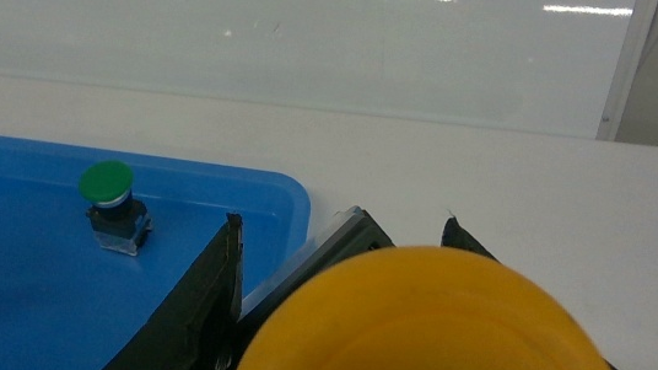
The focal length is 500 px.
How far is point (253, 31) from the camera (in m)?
0.54
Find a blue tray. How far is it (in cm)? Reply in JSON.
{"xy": [39, 305], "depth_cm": 36.4}
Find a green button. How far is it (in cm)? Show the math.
Position in the image: (106, 182)
Edges: (81, 194), (130, 169)
Size in the image = √((130 − 81)² + (194 − 169)²) = 55 px
Actual size ≈ 3.7 cm
Distance from the camera = focal length × actual size ÷ size in the image = 500 × 3.7 ÷ 55 = 33.6 cm
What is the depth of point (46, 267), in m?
0.39
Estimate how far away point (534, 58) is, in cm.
52.0
